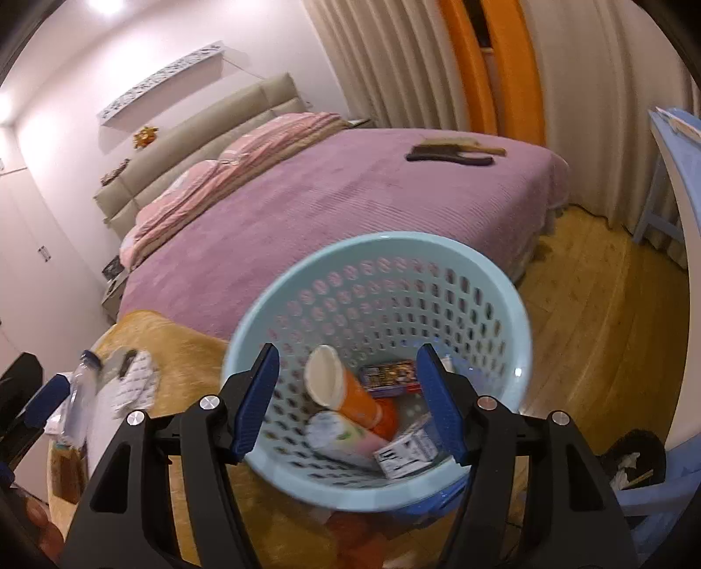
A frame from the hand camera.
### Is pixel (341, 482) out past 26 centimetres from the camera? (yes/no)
no

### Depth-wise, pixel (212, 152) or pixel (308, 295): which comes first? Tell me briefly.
For pixel (212, 152) versus pixel (308, 295), closer to the camera is pixel (308, 295).

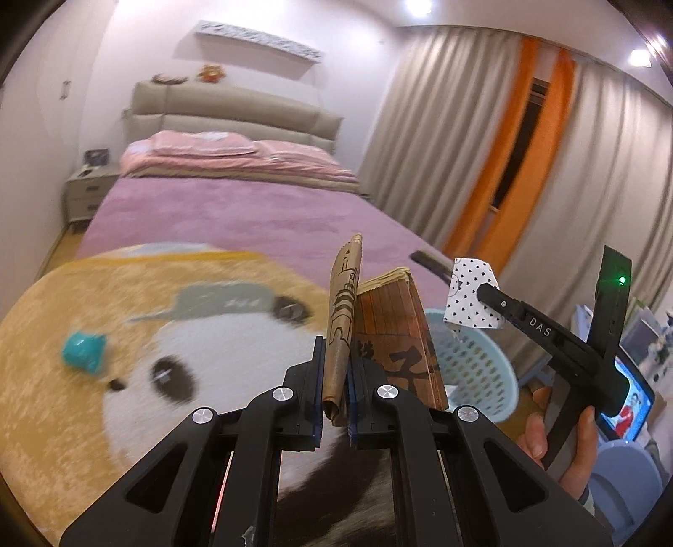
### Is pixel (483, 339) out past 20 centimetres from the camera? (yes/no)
yes

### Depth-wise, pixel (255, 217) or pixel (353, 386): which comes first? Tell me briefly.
For pixel (255, 217) versus pixel (353, 386), closer to the camera is pixel (353, 386).

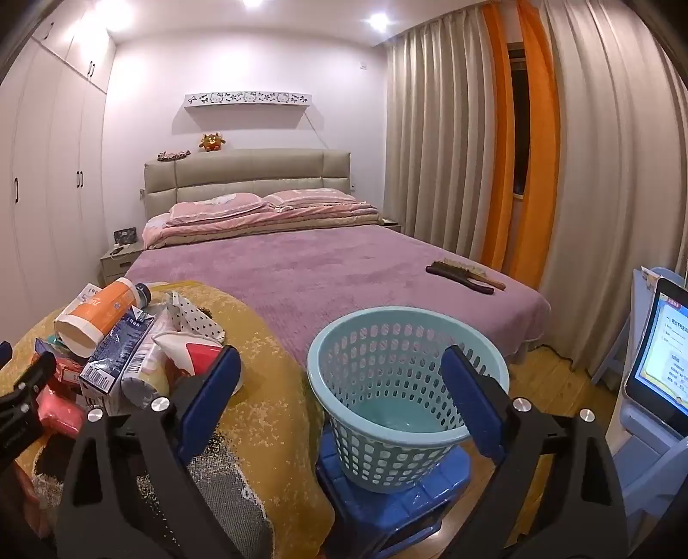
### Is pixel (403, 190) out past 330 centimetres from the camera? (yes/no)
no

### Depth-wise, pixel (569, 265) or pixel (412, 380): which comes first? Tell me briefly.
For pixel (569, 265) versus pixel (412, 380), closer to the camera is pixel (412, 380).

